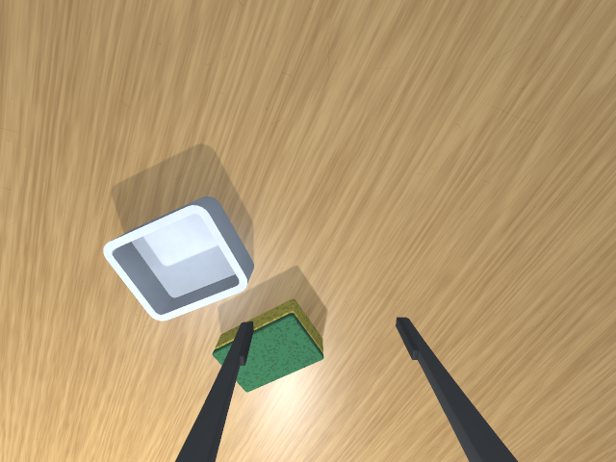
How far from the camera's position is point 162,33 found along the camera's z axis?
21.3 cm

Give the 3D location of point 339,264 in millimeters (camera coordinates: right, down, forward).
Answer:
(33, 35, 284)

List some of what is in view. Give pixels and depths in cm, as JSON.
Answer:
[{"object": "tray", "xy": [182, 260], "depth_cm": 28.0}, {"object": "sponge", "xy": [275, 346], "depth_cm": 28.4}]

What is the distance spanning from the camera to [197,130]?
238 millimetres

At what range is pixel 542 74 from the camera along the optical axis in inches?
8.68

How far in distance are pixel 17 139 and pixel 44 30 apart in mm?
97

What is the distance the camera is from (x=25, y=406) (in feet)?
1.195

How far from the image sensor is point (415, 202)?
0.851 feet

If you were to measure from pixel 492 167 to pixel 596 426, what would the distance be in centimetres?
41.3

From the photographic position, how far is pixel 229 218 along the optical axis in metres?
0.267

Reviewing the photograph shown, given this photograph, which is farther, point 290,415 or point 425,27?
point 290,415

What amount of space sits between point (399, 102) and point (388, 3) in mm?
71

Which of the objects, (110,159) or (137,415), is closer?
(110,159)

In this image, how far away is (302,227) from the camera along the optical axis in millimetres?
270

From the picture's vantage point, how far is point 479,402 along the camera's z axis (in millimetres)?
353

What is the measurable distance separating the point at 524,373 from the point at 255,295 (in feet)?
1.135

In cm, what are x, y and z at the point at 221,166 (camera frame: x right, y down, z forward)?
(-8.0, -6.0, 24.9)

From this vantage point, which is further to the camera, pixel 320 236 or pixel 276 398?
pixel 276 398
